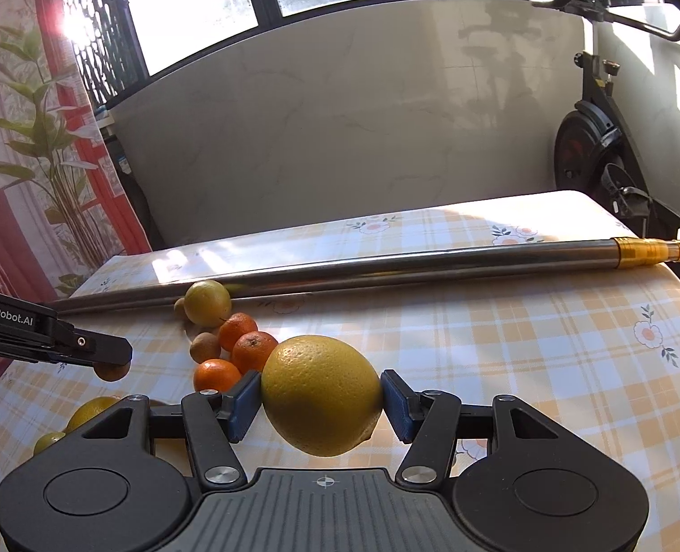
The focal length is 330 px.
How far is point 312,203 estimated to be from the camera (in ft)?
4.93

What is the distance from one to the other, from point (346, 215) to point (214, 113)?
777 mm

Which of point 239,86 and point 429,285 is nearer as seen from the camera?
point 429,285

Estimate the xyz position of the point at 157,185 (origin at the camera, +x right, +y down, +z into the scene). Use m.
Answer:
(-0.972, -0.505, 1.569)

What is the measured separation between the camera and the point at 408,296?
291 mm

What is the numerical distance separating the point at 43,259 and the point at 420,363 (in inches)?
39.90

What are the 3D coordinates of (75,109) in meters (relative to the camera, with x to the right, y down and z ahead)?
(-0.827, -0.558, 0.719)

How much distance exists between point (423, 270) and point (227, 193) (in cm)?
145.3

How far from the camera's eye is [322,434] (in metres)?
0.11

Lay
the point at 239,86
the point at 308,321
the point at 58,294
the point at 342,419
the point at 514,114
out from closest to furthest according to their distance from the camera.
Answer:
the point at 342,419 < the point at 308,321 < the point at 58,294 < the point at 514,114 < the point at 239,86

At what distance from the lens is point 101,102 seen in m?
1.40

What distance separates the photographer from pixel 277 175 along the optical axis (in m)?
1.46

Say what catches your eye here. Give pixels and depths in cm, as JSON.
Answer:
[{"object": "large yellow dimpled citrus", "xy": [321, 394], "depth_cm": 11.4}]

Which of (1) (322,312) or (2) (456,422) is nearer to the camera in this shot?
(2) (456,422)

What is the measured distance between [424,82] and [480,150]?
356 mm

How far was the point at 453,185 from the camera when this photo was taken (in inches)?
52.51

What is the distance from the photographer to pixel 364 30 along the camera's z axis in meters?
1.05

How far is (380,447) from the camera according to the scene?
0.589 ft
